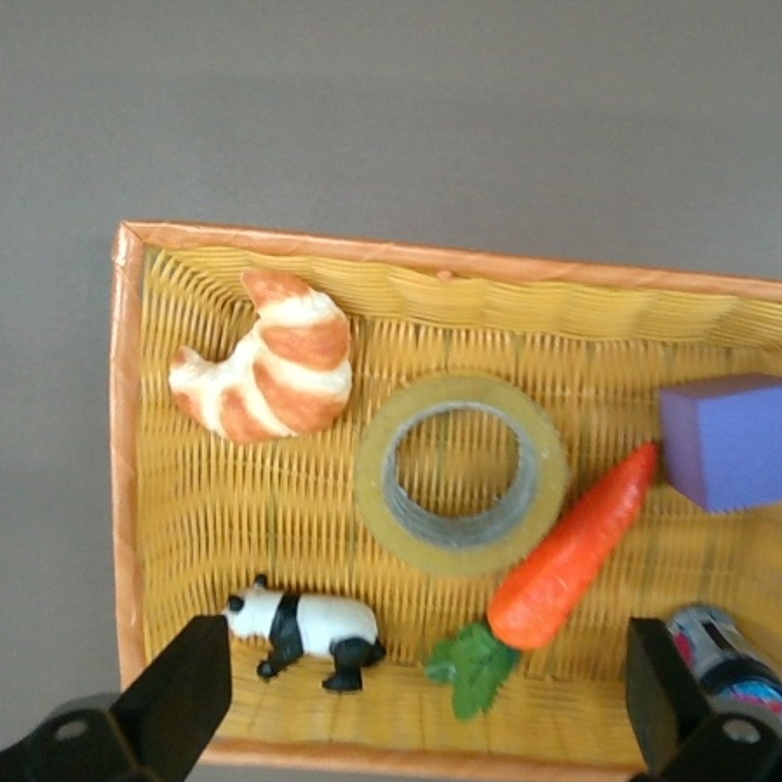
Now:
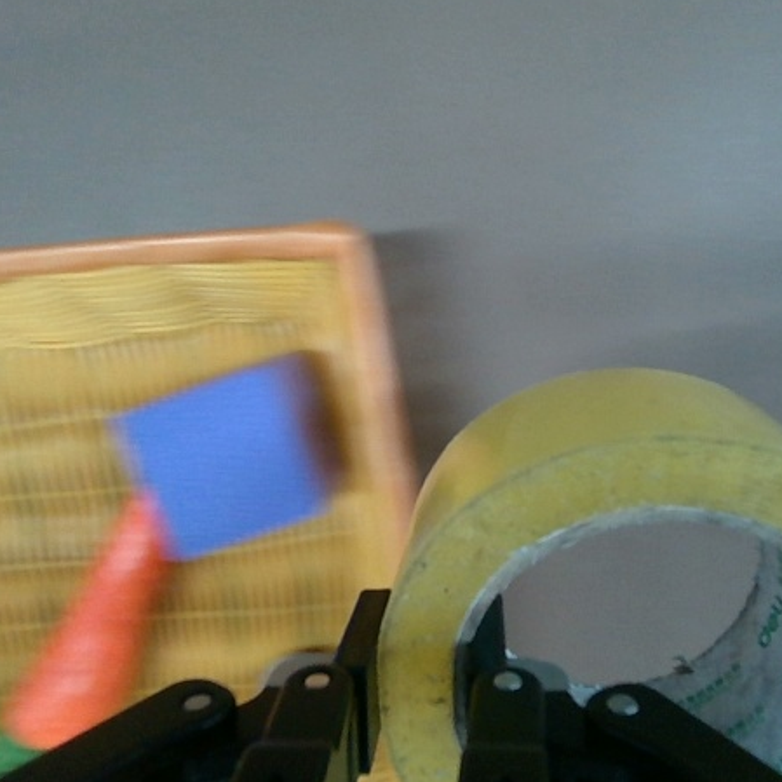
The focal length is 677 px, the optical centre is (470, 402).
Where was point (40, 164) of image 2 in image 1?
[597, 202]
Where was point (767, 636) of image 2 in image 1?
out of view
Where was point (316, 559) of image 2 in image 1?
[725, 534]
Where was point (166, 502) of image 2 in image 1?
[715, 467]
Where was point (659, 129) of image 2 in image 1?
out of view
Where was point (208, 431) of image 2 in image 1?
[760, 421]
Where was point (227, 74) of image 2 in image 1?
[748, 164]
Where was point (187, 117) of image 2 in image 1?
[712, 189]
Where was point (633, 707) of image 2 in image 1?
on the gripper
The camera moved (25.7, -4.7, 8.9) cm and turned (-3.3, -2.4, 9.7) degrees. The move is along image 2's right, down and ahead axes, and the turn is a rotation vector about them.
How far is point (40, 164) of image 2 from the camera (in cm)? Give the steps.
Match in image 1: (597, 202)
Lens distortion: small
With the camera's turn undone = (597, 202) rotated by (3.3, 2.4, -9.7) degrees = (589, 136)
Shift in x = 589 − 40 = 549 px
Pixels from centre = 589 − 470 = 119 px
Depth = (focal length × move right − pixels from centre × move ahead) / shift = (677 × 25.7 − 119 × 8.9) / 549 = (17398.9 − 1059.1) / 549 = 16339.8 / 549 = 29.8 cm
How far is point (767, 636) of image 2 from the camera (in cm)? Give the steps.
Match in image 1: out of view, so can't triangulate
Depth by eye ≈ 17.0 cm
